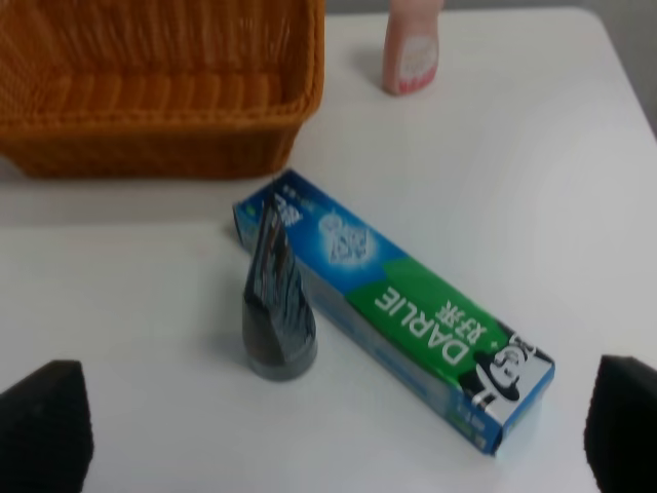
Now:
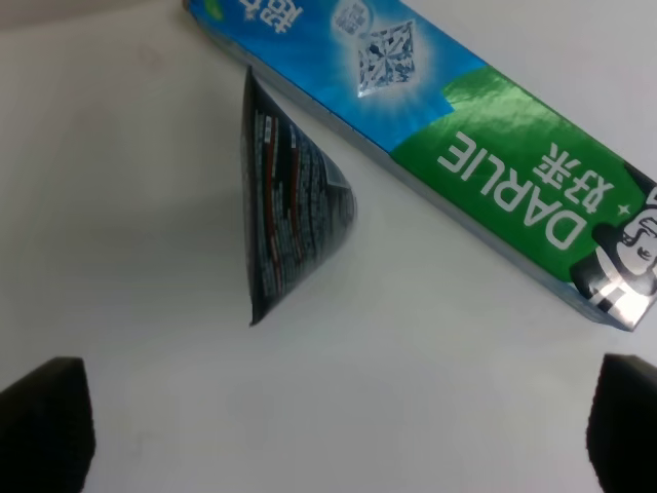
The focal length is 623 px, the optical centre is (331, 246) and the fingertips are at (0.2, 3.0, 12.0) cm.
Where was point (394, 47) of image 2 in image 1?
[355, 240]
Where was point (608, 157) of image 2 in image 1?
[483, 313]
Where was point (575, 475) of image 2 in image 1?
out of view
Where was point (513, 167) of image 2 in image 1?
[423, 311]
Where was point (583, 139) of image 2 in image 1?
[467, 299]
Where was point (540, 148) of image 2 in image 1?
[440, 302]
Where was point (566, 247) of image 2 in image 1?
[455, 362]
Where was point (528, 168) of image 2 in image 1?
[432, 312]
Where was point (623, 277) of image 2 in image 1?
[495, 387]
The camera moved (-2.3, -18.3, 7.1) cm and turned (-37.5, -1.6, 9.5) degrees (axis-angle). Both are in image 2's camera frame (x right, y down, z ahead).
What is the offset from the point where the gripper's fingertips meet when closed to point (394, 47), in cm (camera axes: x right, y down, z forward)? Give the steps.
Match in image 1: (355, 240)
Lens distortion: small
With the camera's turn undone = (355, 240) rotated by (37.5, 1.6, -9.5) degrees = (339, -247)
Shift in y = -247 - 47 = -294 px
Pixels from centre = -247 - 246 = -493 px
Depth = (focal length · move down - pixels from centre · move ahead) / shift = (623 · (-18.3) - (-493) · 7.1) / (-294) = (-11400.9 - (-3500.3)) / (-294) = -7900.6 / (-294) = 26.9 cm
Right of the camera = (x - centre x) · depth / focal length = (394 - 331) · 26.9 / 623 = 2.7 cm
Down from the camera = (y - centre y) · depth / focal length = (47 - 246) · 26.9 / 623 = -8.6 cm
Offset = (right, down, depth) - fingertips = (2.7, -8.6, 26.9) - (0.2, 3.0, 12.0) = (2.5, -11.6, 14.9) cm
If I closed now, would that point be between the fingertips? no
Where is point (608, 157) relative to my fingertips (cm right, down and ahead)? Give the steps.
Match in image 1: (483, 313)
Lens distortion: small
With the camera's turn undone = (483, 313) rotated by (37.5, 1.6, -9.5) degrees = (503, -169)
Shift in y = -169 - 157 = -326 px
Pixels from centre = -169 - 246 = -415 px
Depth = (focal length · move down - pixels from centre · move ahead) / shift = (623 · (-18.3) - (-415) · 7.1) / (-326) = (-11400.9 - (-2946.5)) / (-326) = -8454.4 / (-326) = 25.9 cm
Right of the camera ≈ 11.3 cm
Down from the camera ≈ -3.7 cm
Offset = (right, down, depth) - fingertips = (11.3, -3.7, 25.9) - (0.2, 3.0, 12.0) = (11.1, -6.7, 13.9) cm
If I closed now, would that point be between the fingertips? no
